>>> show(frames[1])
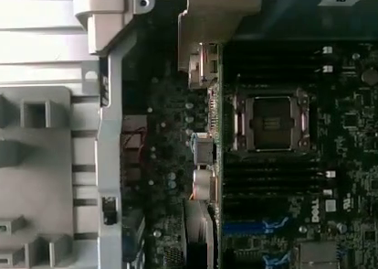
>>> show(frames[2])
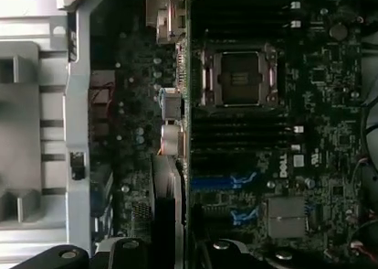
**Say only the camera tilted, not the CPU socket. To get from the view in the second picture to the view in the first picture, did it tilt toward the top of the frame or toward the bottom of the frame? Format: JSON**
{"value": "toward the top of the frame"}

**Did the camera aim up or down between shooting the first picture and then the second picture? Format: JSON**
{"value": "down"}

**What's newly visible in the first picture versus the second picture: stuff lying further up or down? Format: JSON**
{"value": "up"}

